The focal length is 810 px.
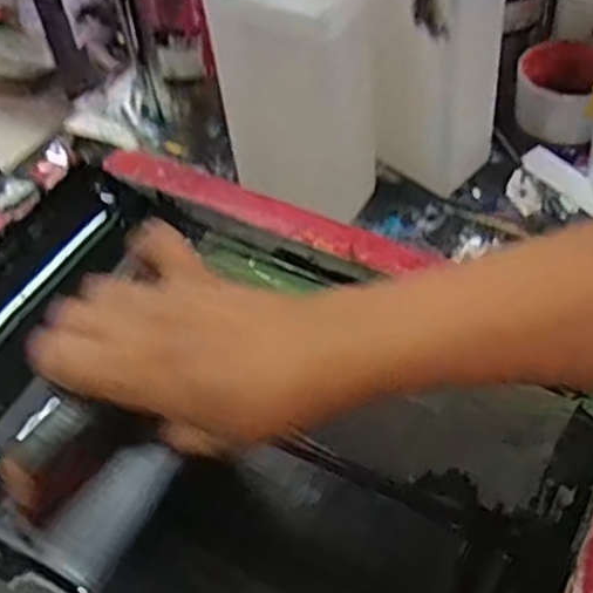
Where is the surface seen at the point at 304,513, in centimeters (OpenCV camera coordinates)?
(0.5, 12.2, 46.5)

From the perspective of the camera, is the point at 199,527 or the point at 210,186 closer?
the point at 199,527

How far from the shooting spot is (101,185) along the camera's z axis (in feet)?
2.15

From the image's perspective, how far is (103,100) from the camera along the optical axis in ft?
2.47

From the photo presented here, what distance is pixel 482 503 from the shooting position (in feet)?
1.47

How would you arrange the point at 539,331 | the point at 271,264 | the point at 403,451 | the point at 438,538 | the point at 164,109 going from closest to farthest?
the point at 539,331 → the point at 438,538 → the point at 403,451 → the point at 271,264 → the point at 164,109

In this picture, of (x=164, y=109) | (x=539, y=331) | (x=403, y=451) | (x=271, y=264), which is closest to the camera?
(x=539, y=331)

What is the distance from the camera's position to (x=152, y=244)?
0.42 m

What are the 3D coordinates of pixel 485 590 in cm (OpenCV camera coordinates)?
(9.9, 15.2, 42.0)

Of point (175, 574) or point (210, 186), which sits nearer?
point (175, 574)

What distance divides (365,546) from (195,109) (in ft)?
1.38

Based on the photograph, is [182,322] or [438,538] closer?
[182,322]

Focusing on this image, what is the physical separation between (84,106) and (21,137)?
160.8 cm

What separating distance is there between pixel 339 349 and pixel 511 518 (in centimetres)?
15.9

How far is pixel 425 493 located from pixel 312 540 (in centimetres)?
6.8

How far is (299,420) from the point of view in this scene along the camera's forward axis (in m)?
0.37

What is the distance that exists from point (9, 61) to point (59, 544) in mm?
1695

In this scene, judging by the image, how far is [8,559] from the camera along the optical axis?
1.549 ft

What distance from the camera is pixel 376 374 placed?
1.182ft

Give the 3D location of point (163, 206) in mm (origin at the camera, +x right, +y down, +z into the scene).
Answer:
(-101, -69, 629)

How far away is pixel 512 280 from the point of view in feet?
1.13

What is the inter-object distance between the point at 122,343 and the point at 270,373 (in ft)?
0.23

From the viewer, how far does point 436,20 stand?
50.3 cm
